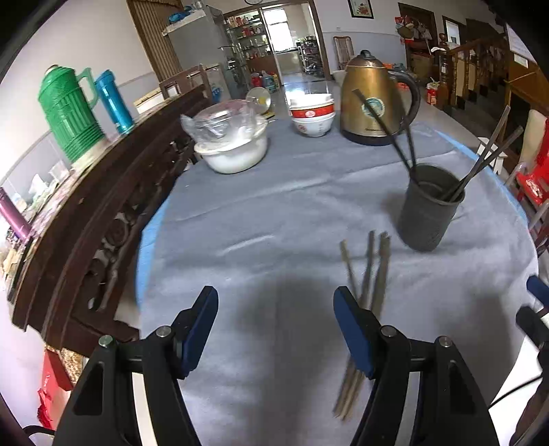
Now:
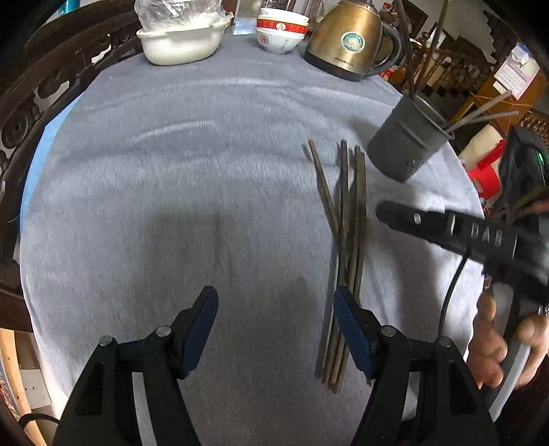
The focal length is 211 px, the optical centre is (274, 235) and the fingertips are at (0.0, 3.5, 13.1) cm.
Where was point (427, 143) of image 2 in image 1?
[438, 217]
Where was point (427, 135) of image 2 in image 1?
[436, 210]
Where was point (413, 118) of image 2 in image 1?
[421, 200]
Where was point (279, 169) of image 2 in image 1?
[322, 269]
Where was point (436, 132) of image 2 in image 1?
[442, 206]
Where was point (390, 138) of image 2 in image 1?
[409, 219]
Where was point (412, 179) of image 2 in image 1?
[442, 243]
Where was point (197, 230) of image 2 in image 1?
[264, 313]
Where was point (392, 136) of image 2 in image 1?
[411, 217]
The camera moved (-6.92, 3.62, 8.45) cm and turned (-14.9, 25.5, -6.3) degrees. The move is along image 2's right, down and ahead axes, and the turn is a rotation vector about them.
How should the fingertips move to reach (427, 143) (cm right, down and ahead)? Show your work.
In image 1: (438, 217)
Lens distortion: too large to triangulate
Depth: about 17.0 cm
Right of the camera: about 16.8 cm
Down from the camera: about -10.1 cm
From the fingertips = (right, down, depth) - fingertips = (16.8, -10.1, 17.0) - (0.0, 3.5, 13.1) = (16.8, -13.6, 3.9) cm
If I closed now, would that point be between the fingertips? no
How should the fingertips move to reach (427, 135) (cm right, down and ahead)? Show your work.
In image 1: (436, 210)
Lens distortion: too large to triangulate
Depth: about 16.1 cm
Right of the camera: about 16.3 cm
Down from the camera: about -10.6 cm
From the fingertips = (right, down, depth) - fingertips = (16.3, -10.6, 16.1) - (0.0, 3.5, 13.1) = (16.3, -14.1, 3.0) cm
If I closed now, would that point be between the fingertips? no
